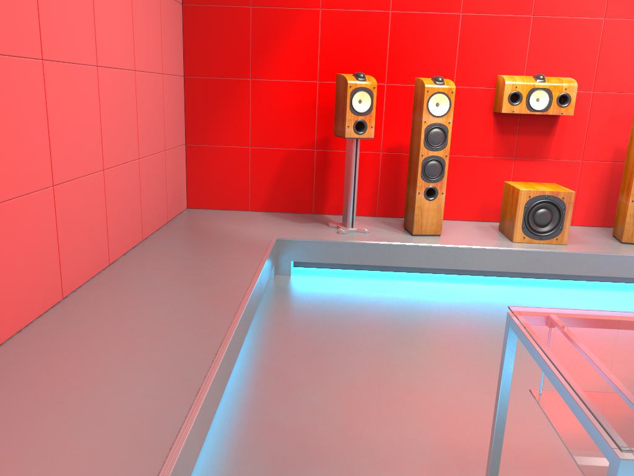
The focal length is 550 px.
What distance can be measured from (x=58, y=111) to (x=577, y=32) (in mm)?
3461

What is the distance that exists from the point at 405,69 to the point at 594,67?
4.43ft

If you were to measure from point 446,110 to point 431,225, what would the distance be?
77 cm

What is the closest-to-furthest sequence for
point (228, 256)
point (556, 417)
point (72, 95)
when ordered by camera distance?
1. point (556, 417)
2. point (72, 95)
3. point (228, 256)

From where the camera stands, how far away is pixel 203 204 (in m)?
4.32

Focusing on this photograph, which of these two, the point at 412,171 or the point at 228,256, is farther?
the point at 412,171

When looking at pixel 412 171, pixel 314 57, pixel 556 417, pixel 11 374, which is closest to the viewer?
pixel 556 417

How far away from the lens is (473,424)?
2036 mm

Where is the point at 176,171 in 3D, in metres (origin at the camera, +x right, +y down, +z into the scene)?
(-1.03, -0.48, 4.00)

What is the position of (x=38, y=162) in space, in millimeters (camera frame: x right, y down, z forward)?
(-1095, -298, 2156)

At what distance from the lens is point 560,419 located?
1.22 metres

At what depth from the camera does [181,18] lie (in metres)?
3.95

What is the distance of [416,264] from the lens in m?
3.55

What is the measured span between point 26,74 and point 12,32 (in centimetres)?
16

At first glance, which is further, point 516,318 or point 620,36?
point 620,36

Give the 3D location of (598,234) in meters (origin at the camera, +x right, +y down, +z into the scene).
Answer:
(2.05, -0.02, 3.99)

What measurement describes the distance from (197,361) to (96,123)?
140 cm

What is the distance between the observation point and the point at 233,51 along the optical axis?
4.03m

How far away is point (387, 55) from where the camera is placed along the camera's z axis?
157 inches

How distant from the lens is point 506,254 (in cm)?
351

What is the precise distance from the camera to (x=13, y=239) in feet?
6.61

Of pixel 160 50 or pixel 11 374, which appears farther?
pixel 160 50

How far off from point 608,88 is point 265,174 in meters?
2.59
